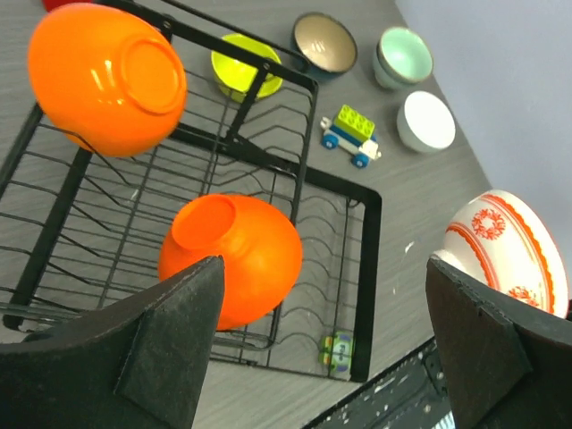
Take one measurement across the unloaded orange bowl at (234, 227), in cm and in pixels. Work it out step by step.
Actual size ~ 9.6 cm
Edges: (180, 211), (282, 299)
Size in pixels = sqrt((282 - 180)**2 + (299 - 211)**2) = 135 px
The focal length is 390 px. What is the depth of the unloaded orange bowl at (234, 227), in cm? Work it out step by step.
Distance = focal length * actual size / size in pixels = 390 * 9.6 / 135 = 27.7 cm
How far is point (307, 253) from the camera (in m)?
0.598
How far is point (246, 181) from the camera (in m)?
0.573
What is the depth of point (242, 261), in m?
0.262
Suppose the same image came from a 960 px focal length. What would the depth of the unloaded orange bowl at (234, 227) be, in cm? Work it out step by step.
Distance = focal length * actual size / size in pixels = 960 * 9.6 / 135 = 68.3 cm
